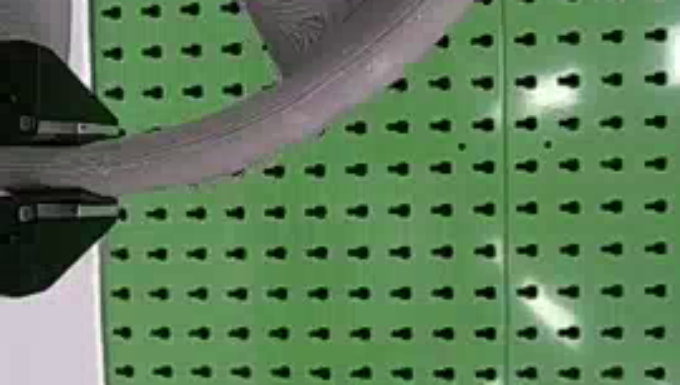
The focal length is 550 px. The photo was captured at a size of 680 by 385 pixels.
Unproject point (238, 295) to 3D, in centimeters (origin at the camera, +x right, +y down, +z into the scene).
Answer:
(-12.7, 12.8, 68.1)

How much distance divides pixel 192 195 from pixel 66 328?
7.99 inches

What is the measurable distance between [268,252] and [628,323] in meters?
0.438

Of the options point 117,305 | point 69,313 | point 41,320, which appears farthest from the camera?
point 117,305

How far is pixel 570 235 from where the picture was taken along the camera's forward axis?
64.8 cm

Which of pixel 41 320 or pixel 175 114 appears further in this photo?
pixel 175 114

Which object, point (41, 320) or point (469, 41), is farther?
point (469, 41)

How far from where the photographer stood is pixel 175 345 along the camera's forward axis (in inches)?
26.90

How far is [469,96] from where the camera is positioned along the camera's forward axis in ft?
2.106

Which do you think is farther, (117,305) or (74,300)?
(117,305)

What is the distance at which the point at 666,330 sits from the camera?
64.9 cm

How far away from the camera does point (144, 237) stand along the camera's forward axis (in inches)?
26.55

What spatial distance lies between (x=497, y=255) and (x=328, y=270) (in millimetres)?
203

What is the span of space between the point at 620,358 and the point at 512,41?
1.307 ft

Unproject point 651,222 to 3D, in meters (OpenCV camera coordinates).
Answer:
(0.365, 0.035, 0.641)

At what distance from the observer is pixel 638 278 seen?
647 millimetres

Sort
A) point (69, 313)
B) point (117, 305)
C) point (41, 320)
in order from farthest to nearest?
point (117, 305)
point (69, 313)
point (41, 320)

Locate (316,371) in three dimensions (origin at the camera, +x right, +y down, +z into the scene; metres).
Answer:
(-0.030, 0.219, 0.678)

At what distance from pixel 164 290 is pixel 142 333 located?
0.195 ft

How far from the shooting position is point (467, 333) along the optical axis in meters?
0.663

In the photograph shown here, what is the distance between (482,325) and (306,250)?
0.756 ft

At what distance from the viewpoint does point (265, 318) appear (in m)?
0.675

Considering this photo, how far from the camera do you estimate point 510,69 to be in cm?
63.7
